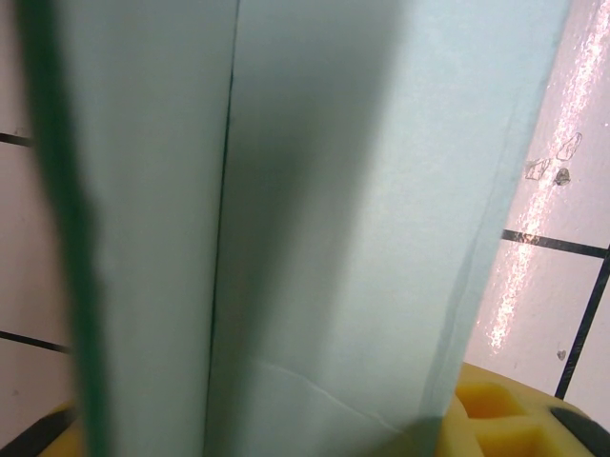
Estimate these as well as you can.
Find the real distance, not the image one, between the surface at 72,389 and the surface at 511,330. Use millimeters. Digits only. 213
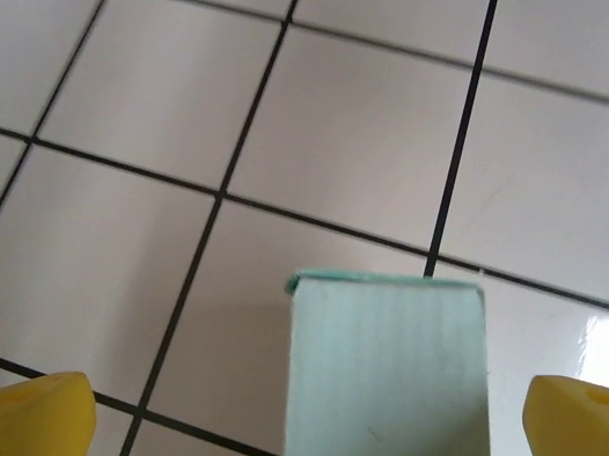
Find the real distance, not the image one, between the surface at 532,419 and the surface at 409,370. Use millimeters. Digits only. 28
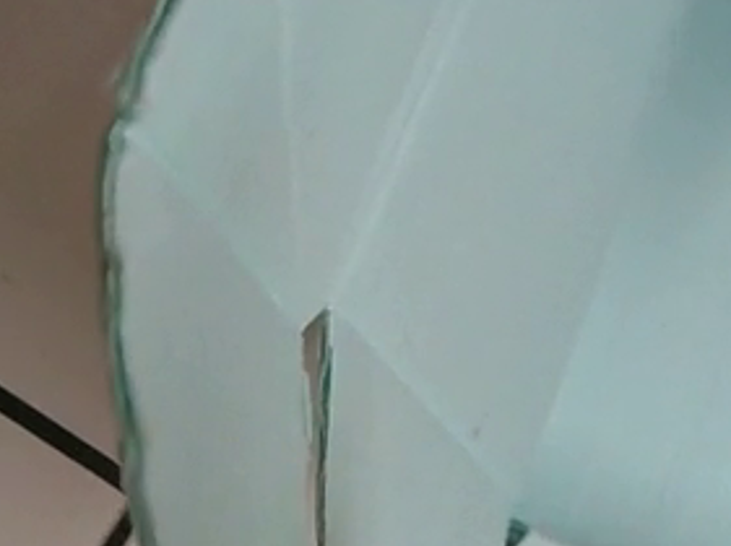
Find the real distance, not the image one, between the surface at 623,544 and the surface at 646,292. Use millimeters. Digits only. 55
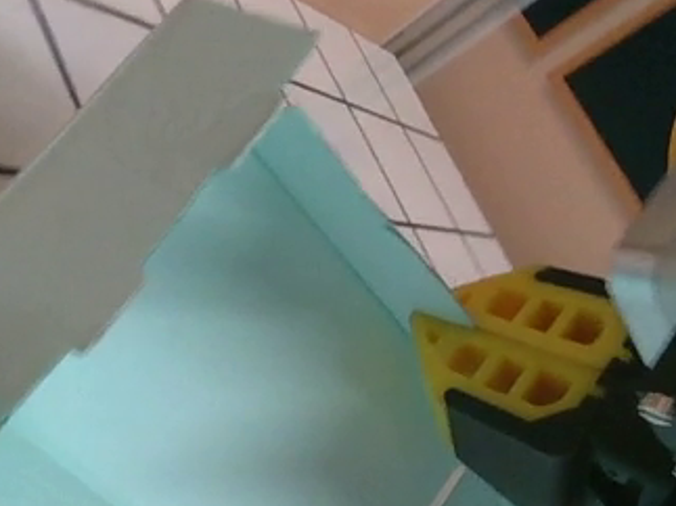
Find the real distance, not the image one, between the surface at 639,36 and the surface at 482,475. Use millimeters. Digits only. 631
